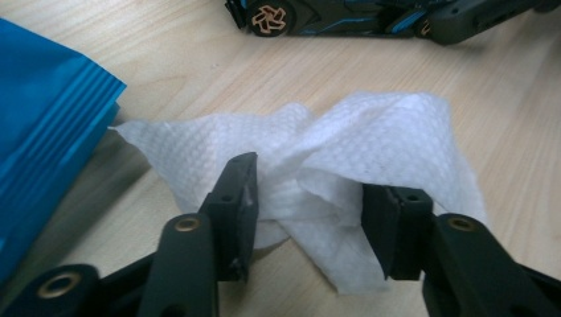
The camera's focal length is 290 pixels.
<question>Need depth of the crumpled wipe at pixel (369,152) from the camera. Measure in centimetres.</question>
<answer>roughly 9 cm</answer>
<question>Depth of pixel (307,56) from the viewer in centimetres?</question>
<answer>roughly 15 cm</answer>
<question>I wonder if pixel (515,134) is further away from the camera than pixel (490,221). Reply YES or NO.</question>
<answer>YES</answer>
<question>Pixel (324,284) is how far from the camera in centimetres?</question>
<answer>roughly 10 cm</answer>
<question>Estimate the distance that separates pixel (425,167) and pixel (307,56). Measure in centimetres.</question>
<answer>roughly 9 cm</answer>
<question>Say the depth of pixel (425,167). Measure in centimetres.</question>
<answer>roughly 9 cm</answer>
